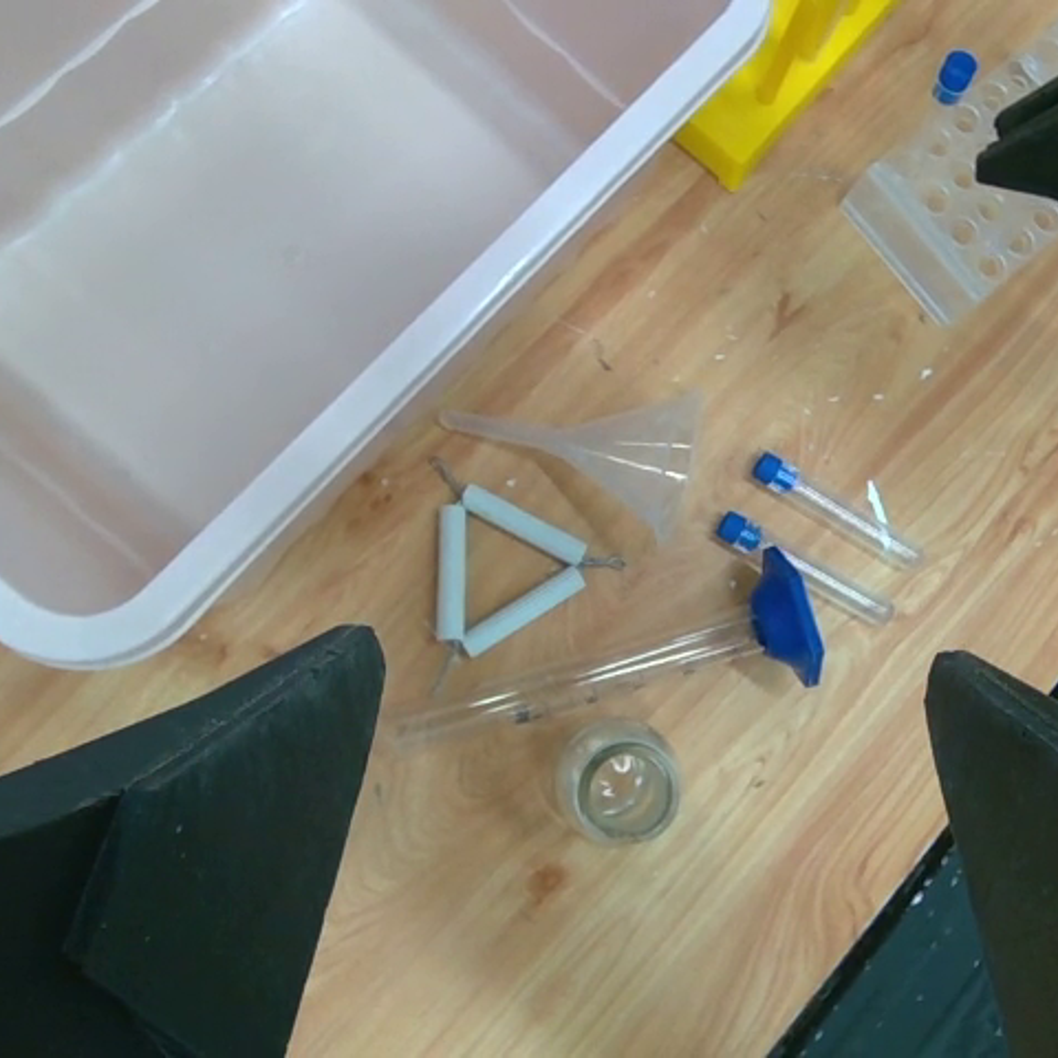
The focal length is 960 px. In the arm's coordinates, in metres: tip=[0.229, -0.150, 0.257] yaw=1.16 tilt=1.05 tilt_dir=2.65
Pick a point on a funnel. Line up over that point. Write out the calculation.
Funnel: at (627, 450)
Where the gripper would land: (571, 684)
Offset right in the image ~ 0.021 m
Offset up in the image ~ 0.099 m
Image right, in the arm's axes = (cos(yaw), sin(yaw)) = (cos(1.16), sin(1.16)) = (0.399, 0.917)
Image up, in the arm's axes = (-sin(yaw), cos(yaw)) = (-0.917, 0.399)
Move = offset right * image right + offset up * image up = 0.021 * (0.399, 0.917) + 0.099 * (-0.917, 0.399) = (-0.082, 0.059) m
New position = tip + move = (0.229, -0.150) + (-0.082, 0.059) = (0.147, -0.091) m
Distance to move = sqrt((-0.082)**2 + 0.059**2) = 0.101 m
Lined up before the move (within 0.02 m)? 0.101 >= 0.02, so no
